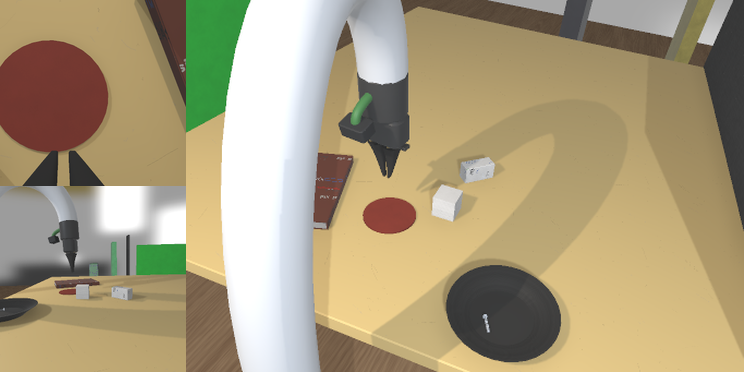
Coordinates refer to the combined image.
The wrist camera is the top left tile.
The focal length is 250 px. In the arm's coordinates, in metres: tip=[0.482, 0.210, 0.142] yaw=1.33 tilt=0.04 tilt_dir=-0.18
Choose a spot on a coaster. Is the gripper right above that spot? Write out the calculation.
Coaster: at (49, 96)
Spot straight below the gripper: (63, 108)
Offset right in the picture ≈ -0.011 m
Offset up in the picture ≈ 0.011 m
Picture right, in the arm's axes = (cos(yaw), sin(yaw)) = (cos(1.33), sin(1.33)) = (0.238, 0.971)
Picture up, in the arm's axes = (-sin(yaw), cos(yaw)) = (-0.971, 0.238)
Move = offset right * picture right + offset up * picture up = -0.011 * (0.238, 0.971) + 0.011 * (-0.971, 0.238) = (-0.013, -0.008) m
Goal = tip + move = (0.482, 0.210) + (-0.013, -0.008) = (0.469, 0.202) m
Length of the move = sqrt((-0.013)^2 + (-0.008)^2) = 0.015 m
Lined up (within 0.02 m)? 0.015 < 0.02, so yes
